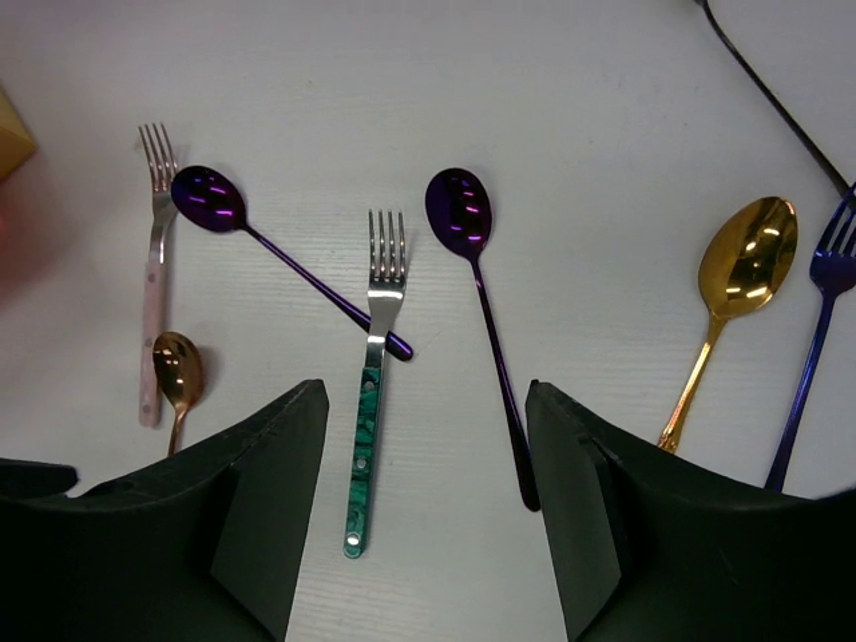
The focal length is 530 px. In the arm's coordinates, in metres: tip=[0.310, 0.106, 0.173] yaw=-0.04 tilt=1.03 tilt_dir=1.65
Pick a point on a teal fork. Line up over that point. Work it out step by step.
Teal fork: pixel (376, 388)
Where the gripper would land: (485, 399)
Error right in the image ≈ -0.066 m
Error up in the image ≈ 0.006 m
Image right, in the arm's axes = (cos(yaw), sin(yaw)) = (cos(-0.04), sin(-0.04)) = (0.999, -0.040)
Image up, in the arm's axes = (-sin(yaw), cos(yaw)) = (0.040, 0.999)
Move = error right × image right + error up × image up = -0.066 × (0.999, -0.040) + 0.006 × (0.040, 0.999) = (-0.066, 0.009) m
Goal = tip + move = (0.310, 0.106) + (-0.066, 0.009) = (0.244, 0.115) m
Distance to move = √((-0.066)² + 0.009²) = 0.067 m
Lined up before moving (within 0.02 m)? 0.067 ≥ 0.02, so no
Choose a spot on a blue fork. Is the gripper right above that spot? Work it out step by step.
Blue fork: pixel (823, 308)
Where the gripper would land: (485, 399)
Error right in the image ≈ 0.186 m
Error up in the image ≈ 0.046 m
Image right, in the arm's axes = (cos(yaw), sin(yaw)) = (cos(-0.04), sin(-0.04)) = (0.999, -0.040)
Image up, in the arm's axes = (-sin(yaw), cos(yaw)) = (0.040, 0.999)
Move = error right × image right + error up × image up = 0.186 × (0.999, -0.040) + 0.046 × (0.040, 0.999) = (0.188, 0.039) m
Goal = tip + move = (0.310, 0.106) + (0.188, 0.039) = (0.498, 0.145) m
Distance to move = √(0.188² + 0.039²) = 0.192 m
Lined up (within 0.02 m)? 0.192 ≥ 0.02, so no
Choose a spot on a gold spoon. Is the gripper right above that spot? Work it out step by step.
Gold spoon: pixel (749, 256)
Where the gripper would land: (485, 399)
Error right in the image ≈ 0.143 m
Error up in the image ≈ 0.072 m
Image right, in the arm's axes = (cos(yaw), sin(yaw)) = (cos(-0.04), sin(-0.04)) = (0.999, -0.040)
Image up, in the arm's axes = (-sin(yaw), cos(yaw)) = (0.040, 0.999)
Move = error right × image right + error up × image up = 0.143 × (0.999, -0.040) + 0.072 × (0.040, 0.999) = (0.146, 0.066) m
Goal = tip + move = (0.310, 0.106) + (0.146, 0.066) = (0.456, 0.172) m
Distance to move = √(0.146² + 0.066²) = 0.160 m
Lined up (within 0.02 m)? 0.160 ≥ 0.02, so no
